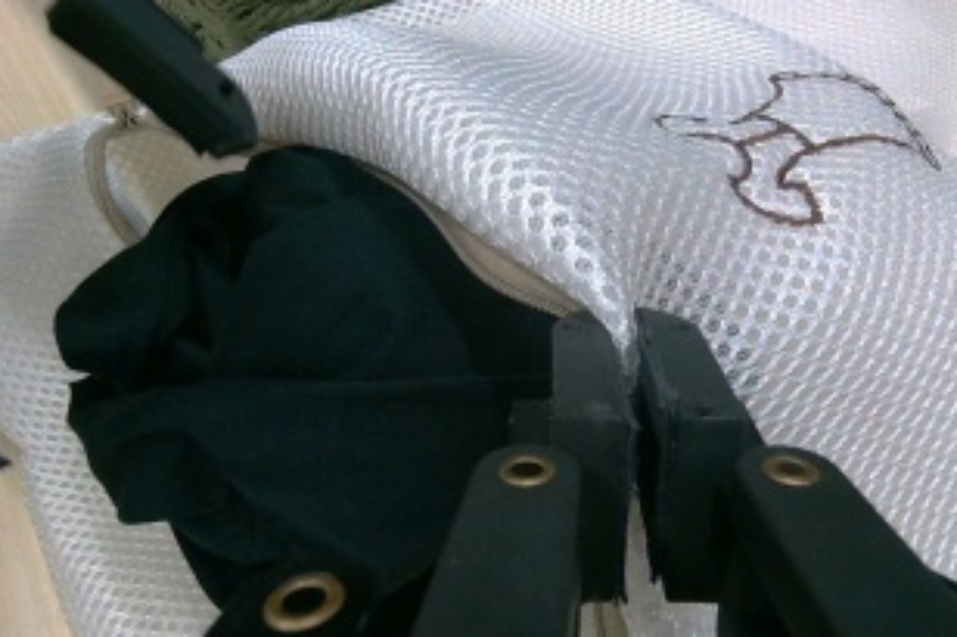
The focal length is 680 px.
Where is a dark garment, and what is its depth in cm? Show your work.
Location: (309, 362)
Endpoints: (171, 524), (424, 217)
Span in pixels = √((424 − 171)² + (524 − 217)²) = 398 px
Actual span ≈ 7.0 cm
Distance = focal length × actual span / span in pixels = 680 × 7.0 / 398 = 12.0 cm
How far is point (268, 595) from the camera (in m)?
0.057
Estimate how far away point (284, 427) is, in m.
0.103
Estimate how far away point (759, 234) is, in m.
0.154
